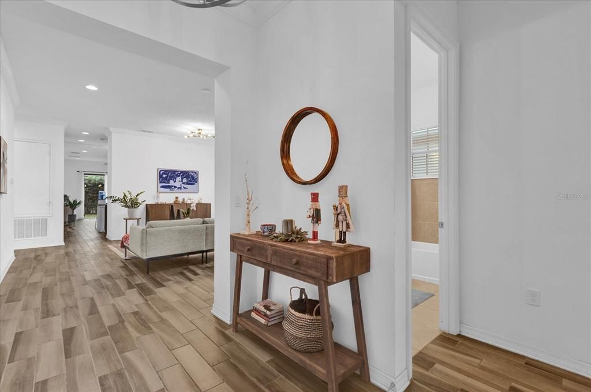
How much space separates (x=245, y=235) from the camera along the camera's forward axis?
2312mm

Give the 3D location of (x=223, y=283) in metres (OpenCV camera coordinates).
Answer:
(-0.68, 0.82, 2.66)

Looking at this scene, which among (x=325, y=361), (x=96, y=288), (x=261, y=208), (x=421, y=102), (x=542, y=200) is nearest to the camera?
(x=325, y=361)

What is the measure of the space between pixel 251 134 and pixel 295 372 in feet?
6.50

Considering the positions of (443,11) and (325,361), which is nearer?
(325,361)

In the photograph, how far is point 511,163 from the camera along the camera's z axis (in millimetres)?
2068

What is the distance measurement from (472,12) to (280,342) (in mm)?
2930

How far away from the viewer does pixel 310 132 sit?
7.26 ft

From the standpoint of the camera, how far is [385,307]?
169 centimetres

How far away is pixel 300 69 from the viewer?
7.52 ft

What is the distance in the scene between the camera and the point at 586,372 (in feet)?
5.82

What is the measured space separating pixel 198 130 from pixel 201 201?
102 inches

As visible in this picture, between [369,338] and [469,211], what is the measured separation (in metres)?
1.33

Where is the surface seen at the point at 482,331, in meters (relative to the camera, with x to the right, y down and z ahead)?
(1.46, 1.06, 2.21)

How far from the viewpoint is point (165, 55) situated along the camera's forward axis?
2.36 meters

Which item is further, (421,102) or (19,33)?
(421,102)

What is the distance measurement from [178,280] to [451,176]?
3479 millimetres

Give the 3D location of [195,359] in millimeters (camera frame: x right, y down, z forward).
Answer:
(-696, 1145, 1976)

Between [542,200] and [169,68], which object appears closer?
[542,200]

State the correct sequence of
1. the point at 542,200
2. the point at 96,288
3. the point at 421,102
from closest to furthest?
the point at 542,200, the point at 96,288, the point at 421,102

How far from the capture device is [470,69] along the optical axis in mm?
2281

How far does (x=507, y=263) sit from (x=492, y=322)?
0.47 meters

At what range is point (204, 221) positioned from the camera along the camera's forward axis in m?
4.85
